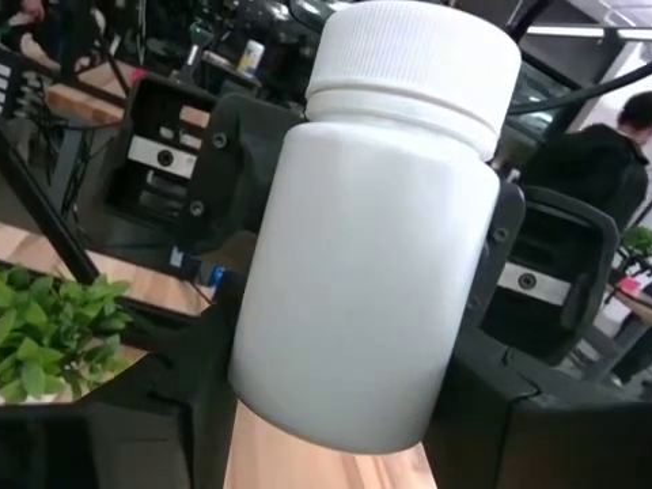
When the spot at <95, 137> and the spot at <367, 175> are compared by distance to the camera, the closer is the spot at <367, 175>.
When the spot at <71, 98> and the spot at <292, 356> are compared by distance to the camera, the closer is the spot at <292, 356>.
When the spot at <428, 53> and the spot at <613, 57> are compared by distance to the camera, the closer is the spot at <428, 53>.
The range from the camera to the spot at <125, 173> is 16.4 centimetres.
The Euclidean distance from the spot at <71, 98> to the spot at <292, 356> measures 150.4 centimetres.
